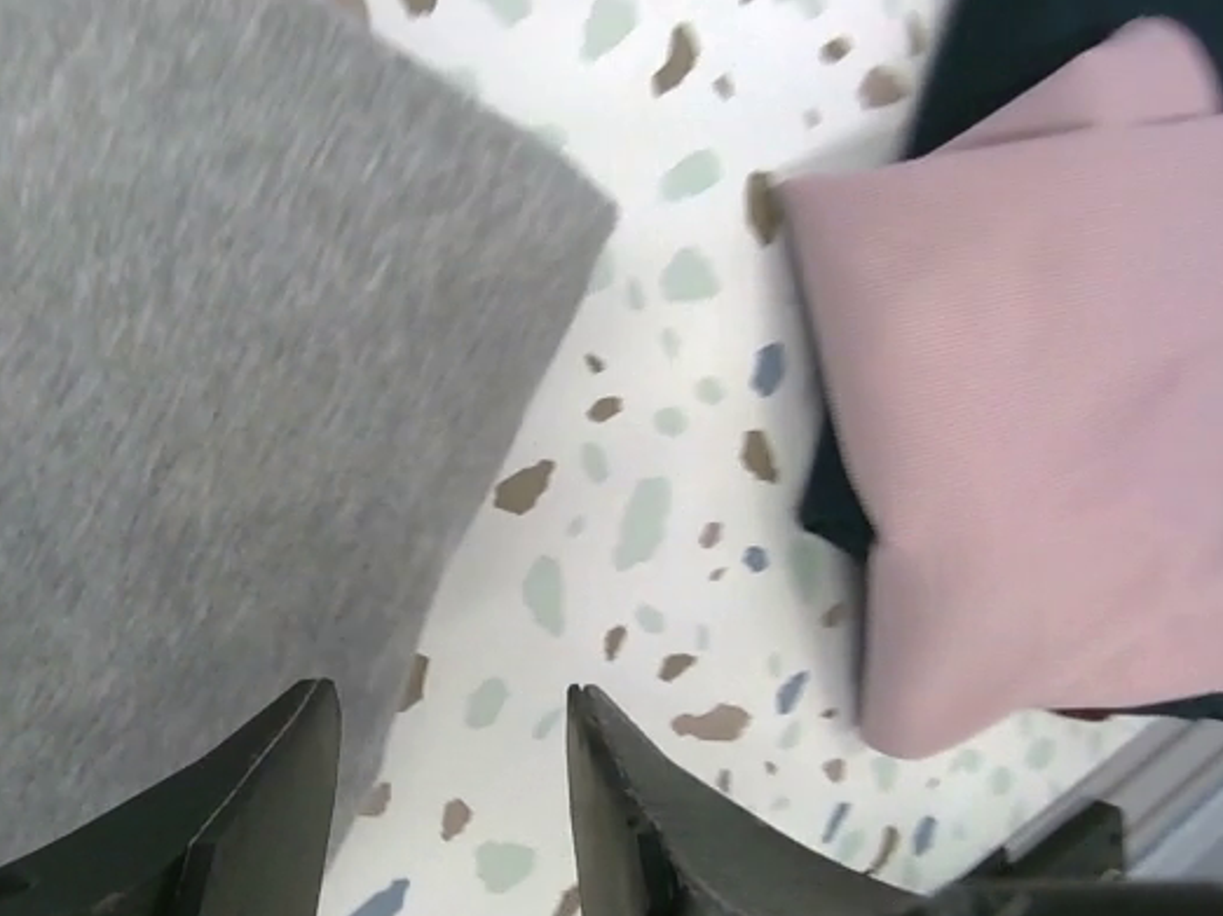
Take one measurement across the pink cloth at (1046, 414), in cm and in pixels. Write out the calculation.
Real span ≈ 18.8 cm
Edge pixels: (1002, 113), (1090, 706)
Apparent span = sqrt((1090 - 1002)^2 + (706 - 113)^2) = 599 px
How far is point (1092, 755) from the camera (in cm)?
40.0
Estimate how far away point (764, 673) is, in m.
0.29
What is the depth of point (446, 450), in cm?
18.7
